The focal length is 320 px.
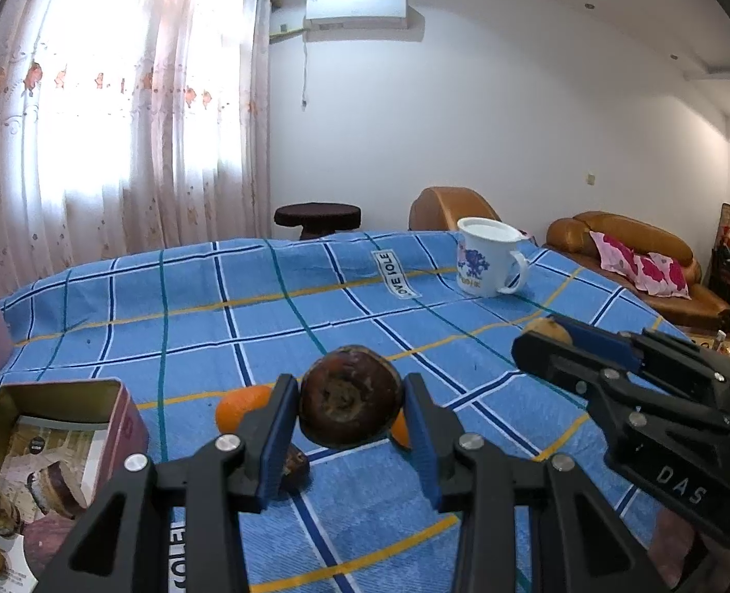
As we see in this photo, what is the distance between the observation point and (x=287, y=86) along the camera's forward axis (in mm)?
2083

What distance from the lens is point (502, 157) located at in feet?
7.27

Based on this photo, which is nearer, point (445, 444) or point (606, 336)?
point (445, 444)

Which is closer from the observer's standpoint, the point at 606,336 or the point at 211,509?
the point at 211,509

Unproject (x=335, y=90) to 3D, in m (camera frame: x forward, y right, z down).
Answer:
(2.104, -0.214, -1.624)

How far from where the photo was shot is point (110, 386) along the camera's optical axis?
0.16 m

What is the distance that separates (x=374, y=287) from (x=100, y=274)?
1.247 ft

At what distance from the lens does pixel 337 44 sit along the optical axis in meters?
1.93

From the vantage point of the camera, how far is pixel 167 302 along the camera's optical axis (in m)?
0.33

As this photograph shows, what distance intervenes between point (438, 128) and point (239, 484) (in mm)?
2583

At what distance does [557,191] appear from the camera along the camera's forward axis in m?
2.26

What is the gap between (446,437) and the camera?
8.0 centimetres

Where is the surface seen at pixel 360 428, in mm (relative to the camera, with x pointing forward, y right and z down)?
(105, -1, 46)

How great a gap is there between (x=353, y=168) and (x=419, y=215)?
34.82 inches

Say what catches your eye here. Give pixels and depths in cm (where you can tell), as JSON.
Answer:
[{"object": "stool", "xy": [318, 217], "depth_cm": 197.4}, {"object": "open pink tin box", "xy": [49, 445]}, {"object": "blue checked tablecloth", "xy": [256, 310], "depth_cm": 35.3}, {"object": "sofa", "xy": [630, 239]}, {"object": "dark brown mangosteen", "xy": [350, 396], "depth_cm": 10.8}]

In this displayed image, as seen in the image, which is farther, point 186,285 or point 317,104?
point 317,104

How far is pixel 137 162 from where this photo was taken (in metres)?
0.99

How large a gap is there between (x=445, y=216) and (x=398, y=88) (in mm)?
1464
